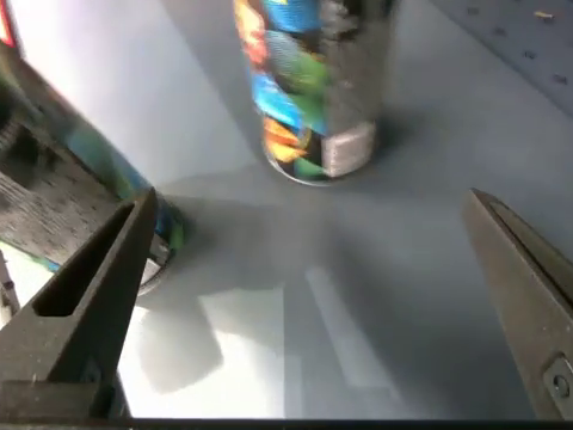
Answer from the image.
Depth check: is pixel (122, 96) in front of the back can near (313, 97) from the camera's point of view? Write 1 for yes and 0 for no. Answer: 0
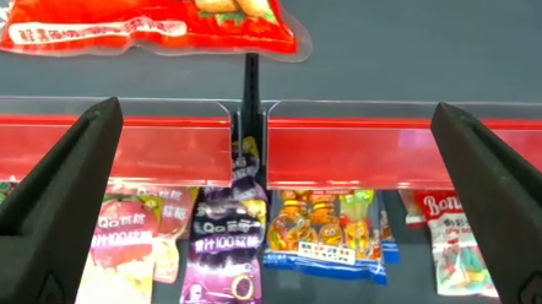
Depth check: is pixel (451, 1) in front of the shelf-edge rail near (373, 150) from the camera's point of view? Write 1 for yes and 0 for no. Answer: 0
